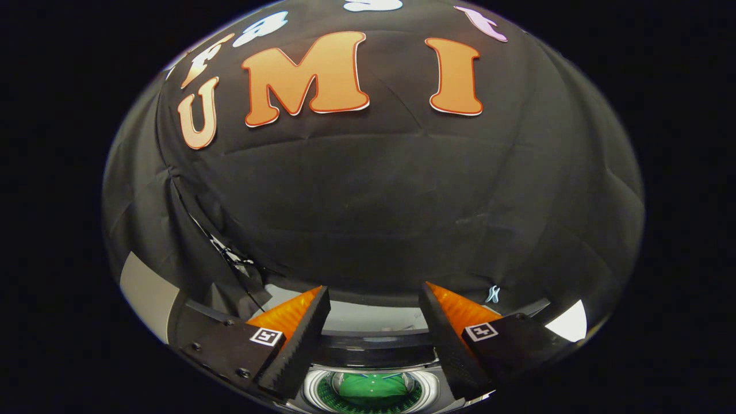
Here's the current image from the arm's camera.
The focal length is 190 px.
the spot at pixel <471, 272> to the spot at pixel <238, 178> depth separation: 201 millimeters
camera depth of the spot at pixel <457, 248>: 685 millimeters
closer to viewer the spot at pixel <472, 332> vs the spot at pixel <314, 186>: the spot at pixel <472, 332>
